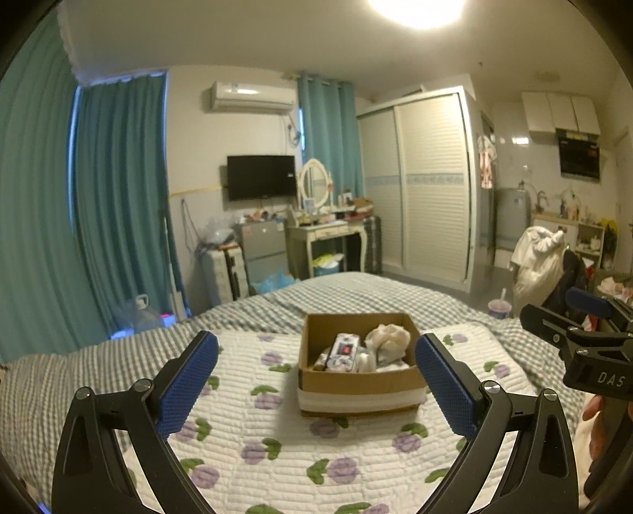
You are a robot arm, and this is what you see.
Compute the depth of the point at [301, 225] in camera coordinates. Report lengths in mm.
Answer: 2348 millimeters.
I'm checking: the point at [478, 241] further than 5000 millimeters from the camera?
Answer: No.
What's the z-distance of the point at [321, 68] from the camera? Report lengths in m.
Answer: 2.133 meters.
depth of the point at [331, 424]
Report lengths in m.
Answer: 0.342 meters.
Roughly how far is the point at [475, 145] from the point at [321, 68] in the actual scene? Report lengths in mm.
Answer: 1878 millimeters.
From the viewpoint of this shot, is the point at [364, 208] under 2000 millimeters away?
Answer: No.
